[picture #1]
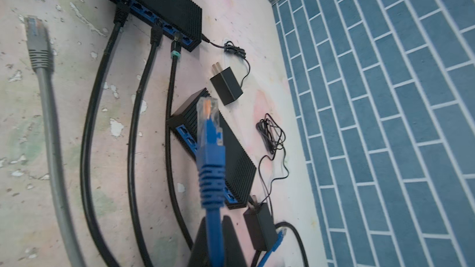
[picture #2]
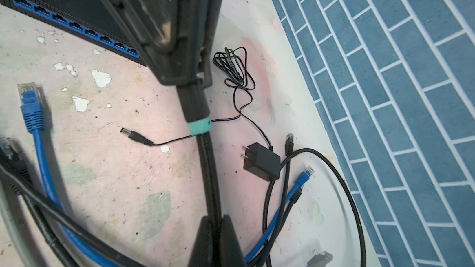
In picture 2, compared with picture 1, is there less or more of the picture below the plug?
less
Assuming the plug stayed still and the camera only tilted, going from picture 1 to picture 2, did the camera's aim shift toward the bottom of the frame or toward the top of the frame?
toward the top of the frame
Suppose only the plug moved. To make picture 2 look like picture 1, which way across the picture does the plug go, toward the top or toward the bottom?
toward the top
